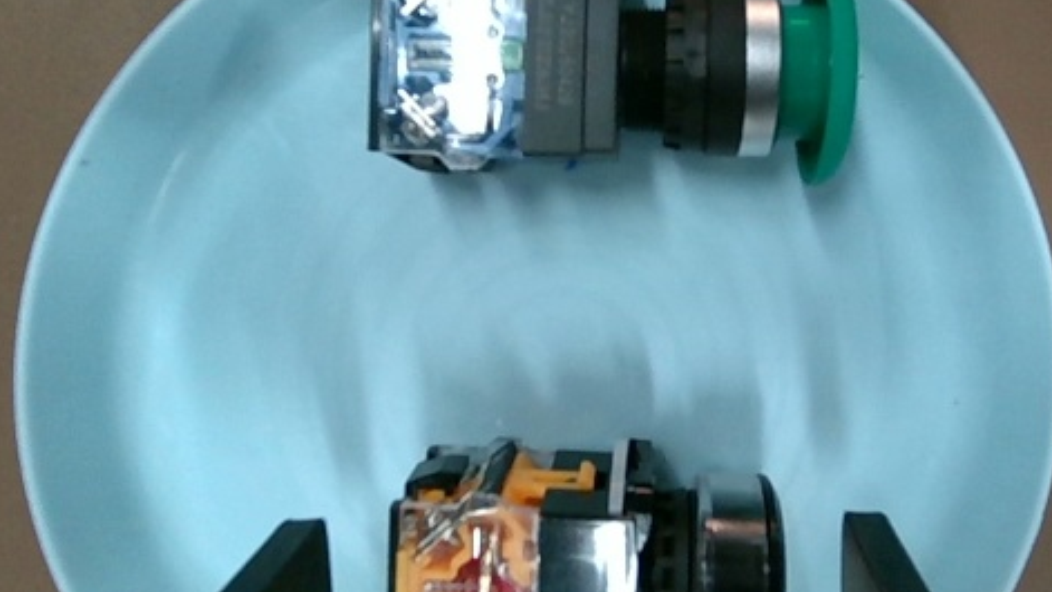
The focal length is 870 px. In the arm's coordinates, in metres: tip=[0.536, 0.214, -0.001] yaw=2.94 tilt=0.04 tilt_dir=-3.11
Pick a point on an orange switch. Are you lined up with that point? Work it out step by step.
Orange switch: pixel (508, 581)
Where the gripper would land: (591, 533)
Error right in the picture ≈ -0.013 m
Error up in the picture ≈ 0.000 m
Picture right, in the arm's axes = (cos(yaw), sin(yaw)) = (cos(2.94), sin(2.94)) = (-0.980, 0.200)
Picture up, in the arm's axes = (-sin(yaw), cos(yaw)) = (-0.200, -0.980)
Move = error right × picture right + error up × picture up = -0.013 × (-0.980, 0.200) + 0.000 × (-0.200, -0.980) = (0.013, -0.003) m
Target = tip + move = (0.536, 0.214) + (0.013, -0.003) = (0.549, 0.211) m
Length of the move = √(0.013² + (-0.003)²) = 0.013 m
Lined up (within 0.02 m)? 0.013 < 0.02, so yes
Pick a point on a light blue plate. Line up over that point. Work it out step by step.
Light blue plate: pixel (193, 329)
Where the gripper would land: (591, 533)
Error right in the picture ≈ -0.076 m
Error up in the picture ≈ 0.041 m
Picture right, in the arm's axes = (cos(yaw), sin(yaw)) = (cos(2.94), sin(2.94)) = (-0.980, 0.200)
Picture up, in the arm's axes = (-sin(yaw), cos(yaw)) = (-0.200, -0.980)
Move = error right × picture right + error up × picture up = -0.076 × (-0.980, 0.200) + 0.041 × (-0.200, -0.980) = (0.066, -0.055) m
Target = tip + move = (0.536, 0.214) + (0.066, -0.055) = (0.602, 0.159) m
Length of the move = √(0.066² + (-0.055)²) = 0.086 m
Lined up to begin with (within 0.02 m)? 0.086 ≥ 0.02, so no
